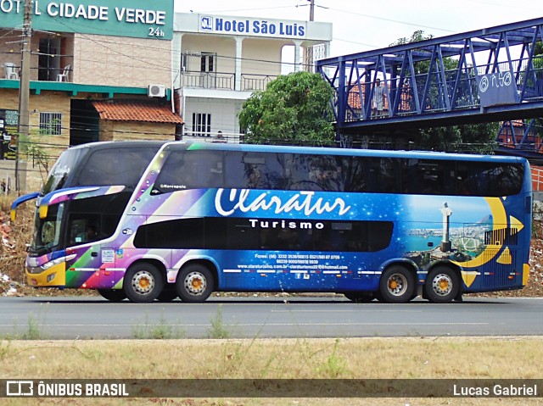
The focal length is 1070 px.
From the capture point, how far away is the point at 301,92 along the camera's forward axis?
147 ft

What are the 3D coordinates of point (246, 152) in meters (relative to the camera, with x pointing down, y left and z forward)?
(-1.22, 0.61, 25.92)

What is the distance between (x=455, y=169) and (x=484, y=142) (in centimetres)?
1988

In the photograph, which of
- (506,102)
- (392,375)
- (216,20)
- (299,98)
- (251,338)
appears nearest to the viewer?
(392,375)

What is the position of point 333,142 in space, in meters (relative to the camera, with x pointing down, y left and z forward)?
(-2.59, -2.69, 45.91)

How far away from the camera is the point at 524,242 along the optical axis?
2864 centimetres

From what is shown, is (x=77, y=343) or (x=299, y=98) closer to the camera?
(x=77, y=343)

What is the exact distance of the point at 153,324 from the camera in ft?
57.1

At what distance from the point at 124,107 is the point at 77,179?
25.4 m

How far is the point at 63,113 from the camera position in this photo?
4912 cm

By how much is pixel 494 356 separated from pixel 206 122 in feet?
131

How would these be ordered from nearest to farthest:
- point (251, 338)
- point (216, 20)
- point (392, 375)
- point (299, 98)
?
point (392, 375)
point (251, 338)
point (299, 98)
point (216, 20)

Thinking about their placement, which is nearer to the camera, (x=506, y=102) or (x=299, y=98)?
(x=506, y=102)

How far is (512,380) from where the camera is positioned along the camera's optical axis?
11.8 meters

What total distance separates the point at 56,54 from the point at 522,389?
42.0 meters

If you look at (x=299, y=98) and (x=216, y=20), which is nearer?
(x=299, y=98)

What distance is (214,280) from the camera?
25672 mm

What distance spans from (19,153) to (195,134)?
1142cm

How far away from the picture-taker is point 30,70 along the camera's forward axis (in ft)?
167

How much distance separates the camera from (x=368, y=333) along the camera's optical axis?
57.6 feet

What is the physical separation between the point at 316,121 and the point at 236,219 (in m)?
19.0

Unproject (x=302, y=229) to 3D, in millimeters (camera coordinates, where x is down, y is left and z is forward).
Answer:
(649, -764, 26312)

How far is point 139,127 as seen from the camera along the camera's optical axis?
4897cm
